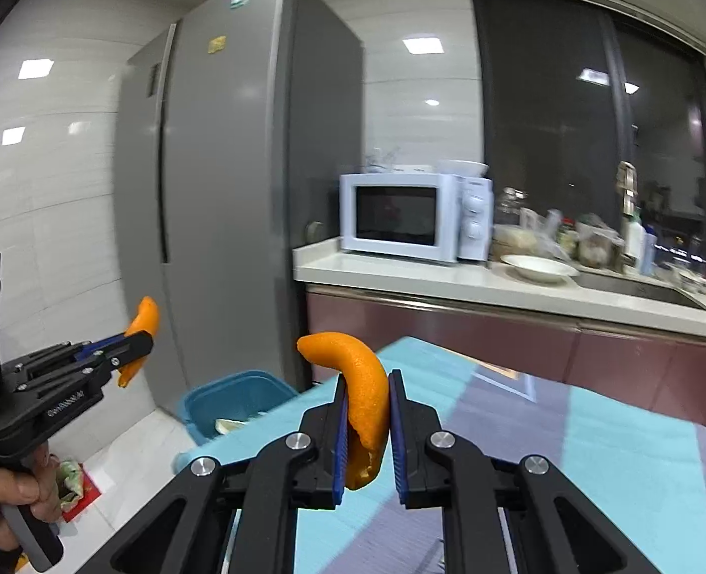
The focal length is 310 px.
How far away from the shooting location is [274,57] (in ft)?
2.063

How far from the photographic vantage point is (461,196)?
82.2 cm

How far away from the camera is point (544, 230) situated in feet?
3.594

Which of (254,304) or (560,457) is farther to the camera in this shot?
(254,304)

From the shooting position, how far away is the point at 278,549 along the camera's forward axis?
3.9 centimetres

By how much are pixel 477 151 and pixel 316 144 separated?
2.125ft

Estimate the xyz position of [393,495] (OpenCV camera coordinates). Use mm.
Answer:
(39, 210, 257)

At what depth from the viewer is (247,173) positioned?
2.411ft

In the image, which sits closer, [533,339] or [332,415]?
[332,415]

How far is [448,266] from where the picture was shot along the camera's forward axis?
833 mm

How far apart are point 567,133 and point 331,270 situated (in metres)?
1.202

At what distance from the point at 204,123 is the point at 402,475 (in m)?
0.980

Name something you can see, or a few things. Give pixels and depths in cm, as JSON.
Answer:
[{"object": "blue bin", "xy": [236, 400], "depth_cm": 56.8}, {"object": "grey refrigerator", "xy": [243, 186], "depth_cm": 74.9}]

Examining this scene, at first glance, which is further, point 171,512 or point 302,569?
point 302,569

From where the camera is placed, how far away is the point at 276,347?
849mm

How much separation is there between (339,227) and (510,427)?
899mm

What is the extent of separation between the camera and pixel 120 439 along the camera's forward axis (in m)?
1.103

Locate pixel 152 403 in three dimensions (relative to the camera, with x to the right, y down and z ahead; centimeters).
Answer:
(-110.1, 60.8, 133.3)
